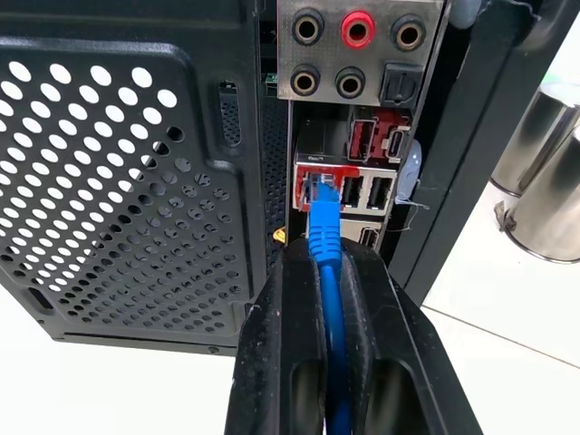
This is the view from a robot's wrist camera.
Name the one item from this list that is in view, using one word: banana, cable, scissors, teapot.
cable

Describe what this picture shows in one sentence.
A black gripper holds a blue cable at a port on the back of a black computer case, with shiny metal cylinders off to the right.

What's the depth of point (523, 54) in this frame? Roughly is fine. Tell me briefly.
Estimated at 9 centimetres.

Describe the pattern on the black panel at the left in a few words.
rows of small round holes

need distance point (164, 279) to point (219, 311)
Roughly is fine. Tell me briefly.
About 3 centimetres.

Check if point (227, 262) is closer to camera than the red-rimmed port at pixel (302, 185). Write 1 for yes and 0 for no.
0

